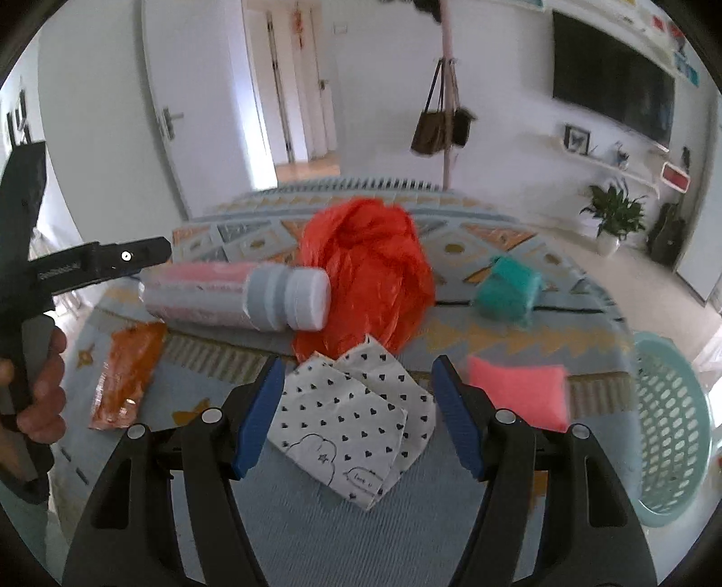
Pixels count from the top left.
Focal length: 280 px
is the teal wad at <510, 289> more distant from the lens than pixel <249, 86>
Yes or no?

no

is the pink sponge at <518, 390> more distant from the lens than the crumpled red plastic bag at <365, 267>
Yes or no?

no

is pixel <243, 327> more distant from the lens than pixel <307, 96>
Yes or no?

no

is pixel <164, 343> more distant from the lens than pixel <483, 70>
Yes or no?

no

is pixel <216, 442> more distant from the lens than pixel <401, 274>
Yes or no?

no

Based on this photo, what's the distance between the crumpled red plastic bag at <365, 267> and the teal wad at <510, 289>? (Unit: centimetres)

about 9.9 cm

The pink sponge at <518, 390> and pixel <483, 70>: distance? (Unit: centimetres)

about 169.1 cm

